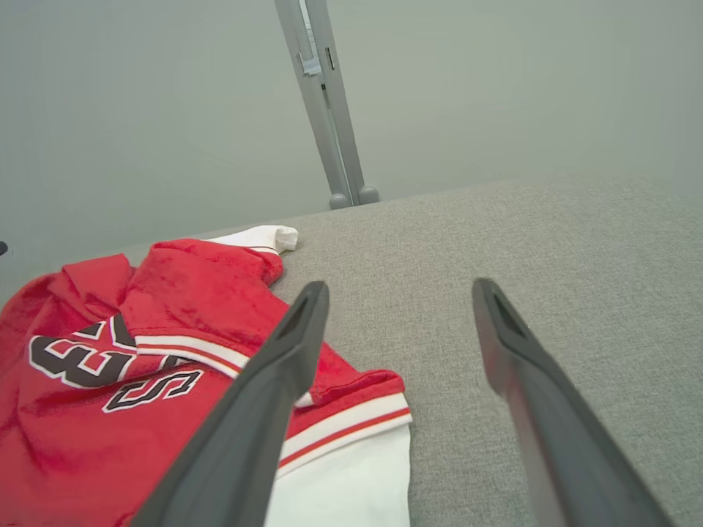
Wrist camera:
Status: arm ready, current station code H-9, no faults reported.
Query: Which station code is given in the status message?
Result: Station code H-9
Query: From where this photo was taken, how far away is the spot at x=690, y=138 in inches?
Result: 27
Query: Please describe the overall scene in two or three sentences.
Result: A crumpled red and white garment with black lettering lies on the left side of a grey, fabric-like surface. A grey metal post stands behind the surface against a plain, pale backdrop. Two dark gripper fingers extend into the foreground, spread apart.
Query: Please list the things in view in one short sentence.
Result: A garment, a grey textured surface, a metal post, a plain pale backdrop and two gripper fingers are in view.
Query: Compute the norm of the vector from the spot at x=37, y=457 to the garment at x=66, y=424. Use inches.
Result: 1
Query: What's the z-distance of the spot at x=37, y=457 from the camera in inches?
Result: 10
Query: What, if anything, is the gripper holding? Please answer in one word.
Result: Nothing
